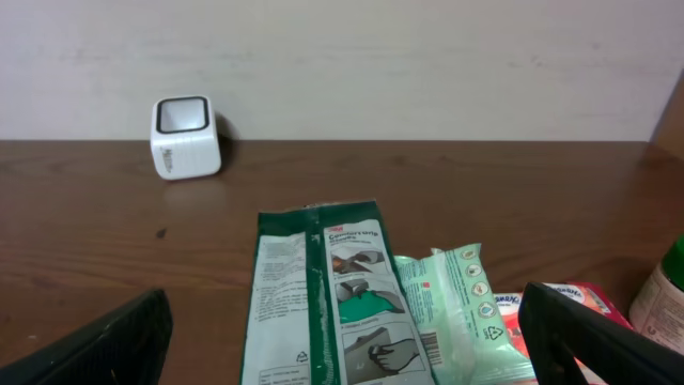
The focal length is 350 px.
For the fingers to point right at the pale green wipes pack at (473, 354), the wrist-cam view says move down.
